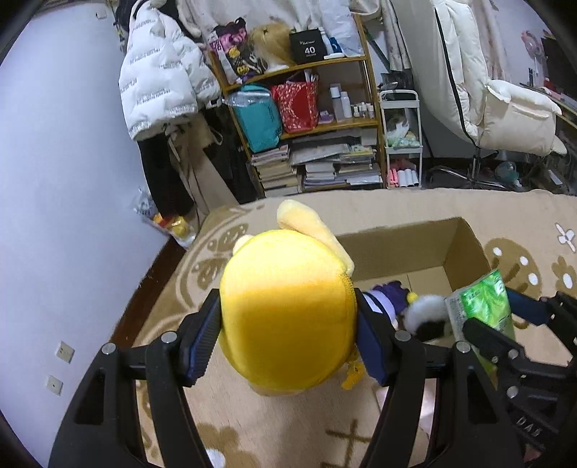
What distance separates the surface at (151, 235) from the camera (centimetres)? 114.0 cm
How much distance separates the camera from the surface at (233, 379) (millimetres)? 269 mm
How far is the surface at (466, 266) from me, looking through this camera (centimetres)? 22.4 cm
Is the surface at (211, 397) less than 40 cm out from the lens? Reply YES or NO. YES
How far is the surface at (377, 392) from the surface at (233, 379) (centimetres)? 20.1 cm
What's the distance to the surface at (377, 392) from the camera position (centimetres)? 21.2 cm
